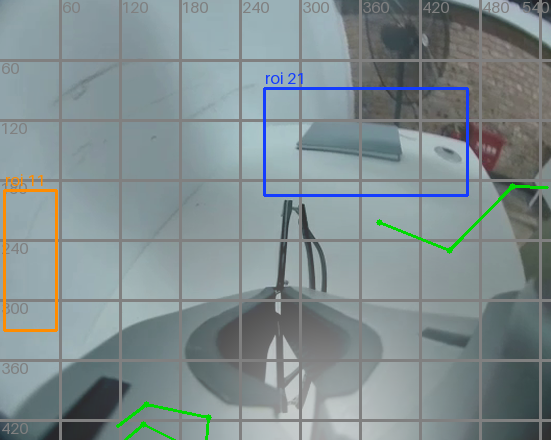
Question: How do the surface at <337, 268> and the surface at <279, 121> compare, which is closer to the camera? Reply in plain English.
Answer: The surface at <337, 268> is closer to the camera.

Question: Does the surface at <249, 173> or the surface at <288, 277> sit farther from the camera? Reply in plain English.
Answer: The surface at <249, 173> is more distant.

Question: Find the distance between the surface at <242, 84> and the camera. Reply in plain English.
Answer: 0.356 m.

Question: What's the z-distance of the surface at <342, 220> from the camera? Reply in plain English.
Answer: Depth: 0.200 m.

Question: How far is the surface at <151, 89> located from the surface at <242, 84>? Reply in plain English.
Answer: Straight line: 0.264 m.

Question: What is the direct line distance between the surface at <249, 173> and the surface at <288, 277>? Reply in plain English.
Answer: approx 0.226 m

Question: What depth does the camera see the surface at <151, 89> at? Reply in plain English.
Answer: Depth: 0.185 m.

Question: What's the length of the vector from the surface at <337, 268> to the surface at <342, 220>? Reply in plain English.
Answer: approx 0.067 m

